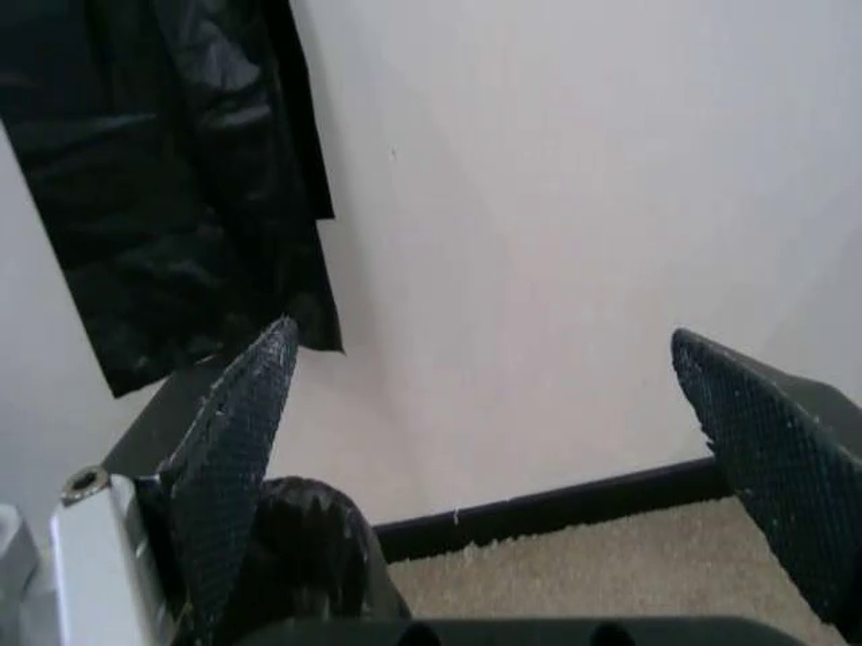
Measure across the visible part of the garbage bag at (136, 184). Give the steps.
Real size ≈ 28.0 cm
Edge pixels: (35, 203), (319, 151)
Size in pixels = √((319 − 35)² + (203 − 151)²) = 289 px
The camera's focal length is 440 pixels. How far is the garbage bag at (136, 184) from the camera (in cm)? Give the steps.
Depth = focal length × real size / size in pixels = 440 × 28.0 / 289 = 42.6 cm
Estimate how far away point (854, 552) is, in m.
0.068
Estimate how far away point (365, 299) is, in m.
0.544
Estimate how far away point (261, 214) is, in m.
0.476
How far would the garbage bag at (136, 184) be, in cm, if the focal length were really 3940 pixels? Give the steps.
Depth = focal length × real size / size in pixels = 3940 × 28.0 / 289 = 381.7 cm
